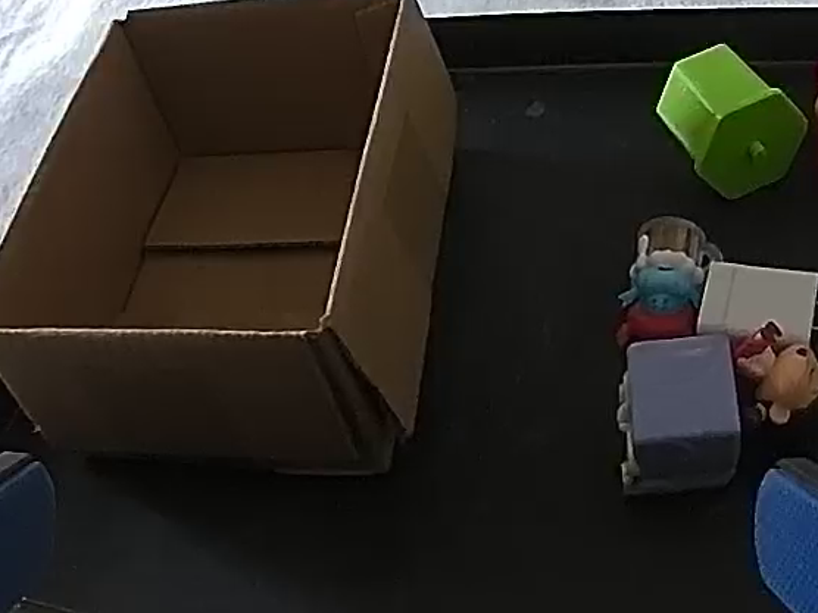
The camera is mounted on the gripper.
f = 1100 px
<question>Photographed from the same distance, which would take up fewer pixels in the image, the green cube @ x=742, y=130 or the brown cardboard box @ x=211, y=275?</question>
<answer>the green cube</answer>
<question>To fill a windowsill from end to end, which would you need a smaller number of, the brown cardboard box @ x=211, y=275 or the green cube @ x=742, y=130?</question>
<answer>the brown cardboard box</answer>
